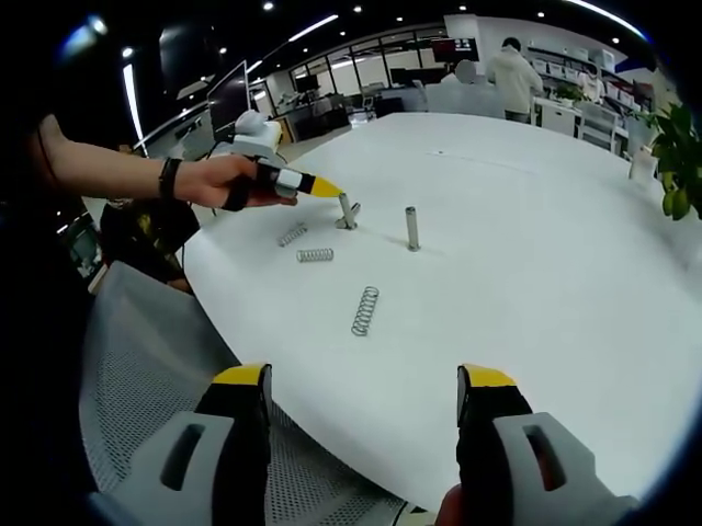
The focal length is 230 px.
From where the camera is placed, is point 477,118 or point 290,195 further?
point 477,118

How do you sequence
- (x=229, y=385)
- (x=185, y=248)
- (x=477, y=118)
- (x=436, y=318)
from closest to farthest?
(x=229, y=385), (x=436, y=318), (x=185, y=248), (x=477, y=118)

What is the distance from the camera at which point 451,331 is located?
203 mm

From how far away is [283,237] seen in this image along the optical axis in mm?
376

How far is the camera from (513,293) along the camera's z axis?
21.0 centimetres

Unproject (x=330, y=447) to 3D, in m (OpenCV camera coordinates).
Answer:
(-0.025, 0.150, 0.151)

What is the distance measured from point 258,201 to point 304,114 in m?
5.319

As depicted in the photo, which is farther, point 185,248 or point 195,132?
point 195,132

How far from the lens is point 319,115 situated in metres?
4.485

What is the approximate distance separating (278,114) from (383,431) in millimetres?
6191

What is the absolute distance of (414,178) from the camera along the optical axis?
0.432 metres

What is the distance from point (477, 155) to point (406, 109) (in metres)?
4.365

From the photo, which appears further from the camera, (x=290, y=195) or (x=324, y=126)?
(x=324, y=126)

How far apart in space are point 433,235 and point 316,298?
0.174 metres

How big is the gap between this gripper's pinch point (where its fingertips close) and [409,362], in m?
0.082

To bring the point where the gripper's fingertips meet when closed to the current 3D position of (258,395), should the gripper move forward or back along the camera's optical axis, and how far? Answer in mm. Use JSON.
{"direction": "back", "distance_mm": 52}

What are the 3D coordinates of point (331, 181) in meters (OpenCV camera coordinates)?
(-0.065, -0.199, 0.505)

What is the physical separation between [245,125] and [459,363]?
38.6cm

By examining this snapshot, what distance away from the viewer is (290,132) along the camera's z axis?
436.8 cm

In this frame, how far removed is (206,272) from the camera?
1.231 feet

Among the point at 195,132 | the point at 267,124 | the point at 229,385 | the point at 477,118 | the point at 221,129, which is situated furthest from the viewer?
the point at 195,132

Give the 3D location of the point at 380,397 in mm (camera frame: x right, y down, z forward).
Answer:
(17, 110, 176)

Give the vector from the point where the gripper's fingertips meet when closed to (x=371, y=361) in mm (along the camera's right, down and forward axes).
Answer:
(6, 24, 77)

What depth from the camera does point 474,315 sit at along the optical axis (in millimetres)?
208

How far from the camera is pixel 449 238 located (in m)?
0.290

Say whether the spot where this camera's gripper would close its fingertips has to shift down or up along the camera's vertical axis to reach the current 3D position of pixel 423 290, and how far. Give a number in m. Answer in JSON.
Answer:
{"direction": "up", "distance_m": 0.037}

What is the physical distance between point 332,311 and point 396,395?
0.379 ft
